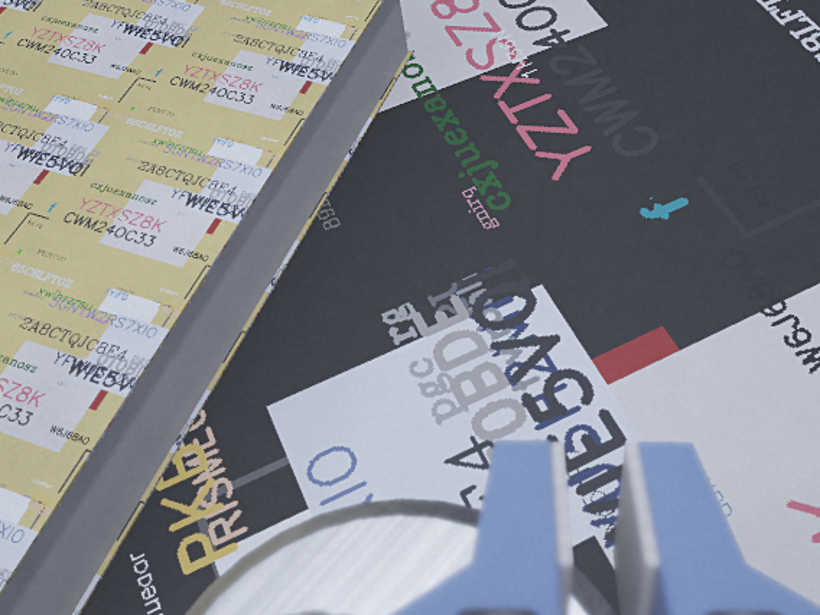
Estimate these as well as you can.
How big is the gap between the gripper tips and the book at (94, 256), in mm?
201 mm
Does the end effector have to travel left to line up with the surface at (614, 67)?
No
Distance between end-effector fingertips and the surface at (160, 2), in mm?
279 mm
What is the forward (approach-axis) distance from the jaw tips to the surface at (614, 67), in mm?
264 mm
